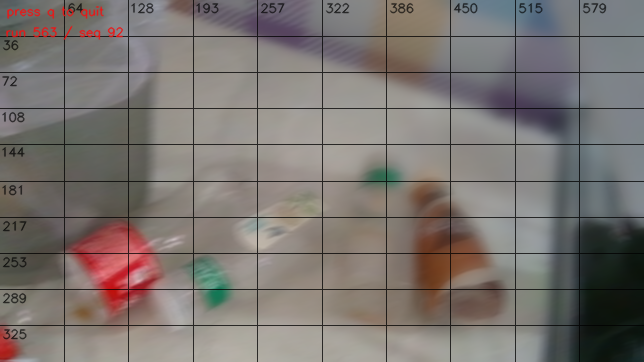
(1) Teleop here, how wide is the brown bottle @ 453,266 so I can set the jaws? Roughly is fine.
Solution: I'd say 5 centimeters.
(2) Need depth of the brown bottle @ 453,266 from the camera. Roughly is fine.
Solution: Looks like 42 centimeters.
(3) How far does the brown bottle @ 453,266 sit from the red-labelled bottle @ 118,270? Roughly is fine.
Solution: It's about 25 centimeters.
